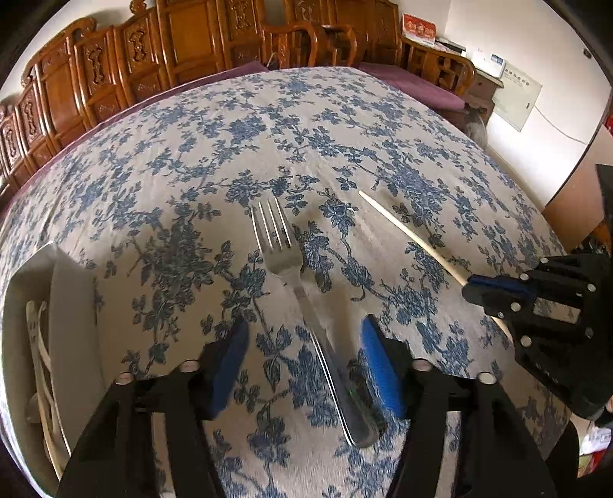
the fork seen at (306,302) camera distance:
15.2 centimeters
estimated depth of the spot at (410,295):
15.6 centimeters
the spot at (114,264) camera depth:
15.8 centimeters
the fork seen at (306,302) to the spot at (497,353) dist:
16.0 centimeters
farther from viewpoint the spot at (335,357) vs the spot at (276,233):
the spot at (276,233)
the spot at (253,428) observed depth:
11.0 centimeters
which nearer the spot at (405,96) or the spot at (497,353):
the spot at (497,353)
